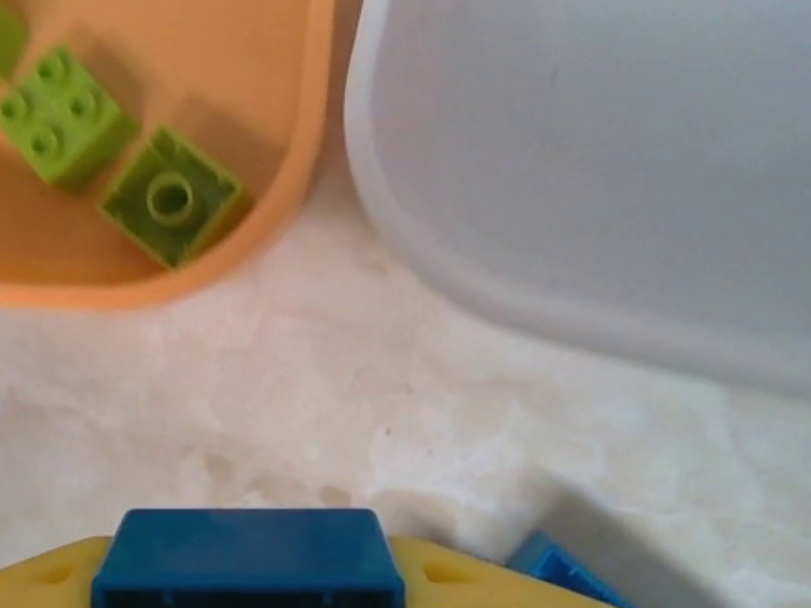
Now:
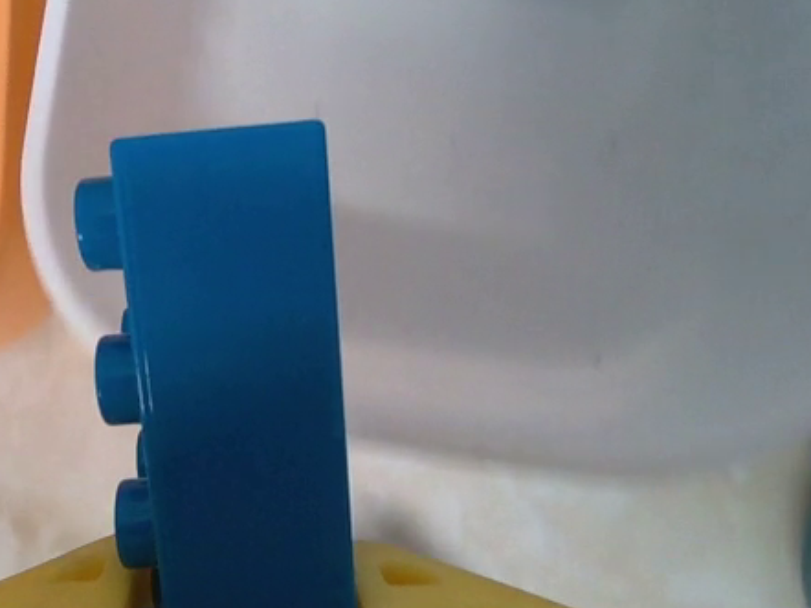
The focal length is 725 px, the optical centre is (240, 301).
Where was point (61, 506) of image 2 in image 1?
[259, 445]
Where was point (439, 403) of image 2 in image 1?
[657, 368]
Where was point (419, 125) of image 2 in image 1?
[656, 103]
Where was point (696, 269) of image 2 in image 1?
out of view
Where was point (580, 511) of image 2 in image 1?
[793, 480]
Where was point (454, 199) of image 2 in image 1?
[687, 176]
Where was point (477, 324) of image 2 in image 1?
[703, 296]
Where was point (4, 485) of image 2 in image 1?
[199, 422]
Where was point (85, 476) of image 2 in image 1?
[287, 418]
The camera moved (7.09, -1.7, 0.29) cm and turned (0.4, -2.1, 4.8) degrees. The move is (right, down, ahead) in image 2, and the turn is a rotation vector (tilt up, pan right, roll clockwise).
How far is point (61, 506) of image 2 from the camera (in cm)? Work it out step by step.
In image 1: (259, 445)
Lens distortion: small
With the camera's turn undone = (259, 445) rotated by (-0.4, 2.1, -4.8) degrees = (298, 447)
Disparity in x = 298 - 61 = 237 px
Pixels from centre = 298 - 240 = 58 px
Depth = (focal length * move right - pixels from centre * move ahead) / disparity = (725 * 7.09 - 58 * 0.29) / 237 = (5140.25 - 16.82) / 237 = 5123.43 / 237 = 21.6 cm
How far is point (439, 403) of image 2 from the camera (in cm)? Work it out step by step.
In image 1: (657, 368)
Lens distortion: small
With the camera's turn undone = (657, 368) rotated by (-0.4, 2.1, -4.8) degrees = (698, 338)
Disparity in x = 698 - 439 = 259 px
Pixels from centre = 698 - 240 = 458 px
Depth = (focal length * move right - pixels from centre * move ahead) / disparity = (725 * 7.09 - 458 * 0.29) / 259 = (5140.25 - 132.82) / 259 = 5007.43 / 259 = 19.3 cm
